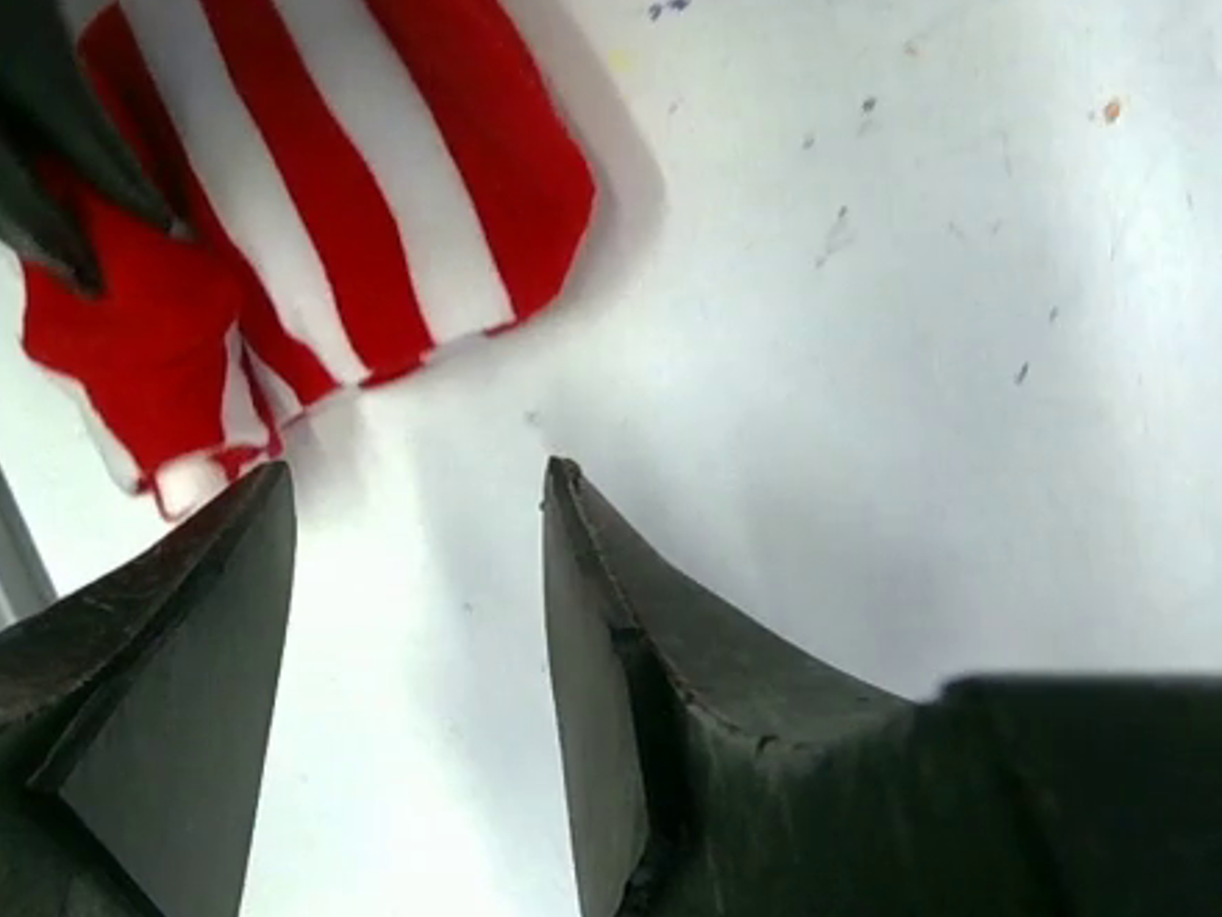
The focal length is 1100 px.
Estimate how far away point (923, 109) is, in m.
0.157
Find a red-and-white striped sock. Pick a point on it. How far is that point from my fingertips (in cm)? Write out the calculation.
Where the fingertips would meet: pixel (413, 491), depth ~ 14.9 cm
Red-and-white striped sock: pixel (329, 90), depth ~ 17.7 cm
Forward = object depth - fingertip depth = 17.7 - 14.9 = 2.8 cm
Right of the fingertips ~ -1.5 cm
Down from the fingertips ~ -6.2 cm
Total distance = sqrt(forward**2 + right**2 + down**2) = sqrt(2.8**2 + (-1.5)**2 + (-6.2)**2) = 7.0 cm
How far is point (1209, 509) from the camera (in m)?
0.160
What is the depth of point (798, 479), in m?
0.184
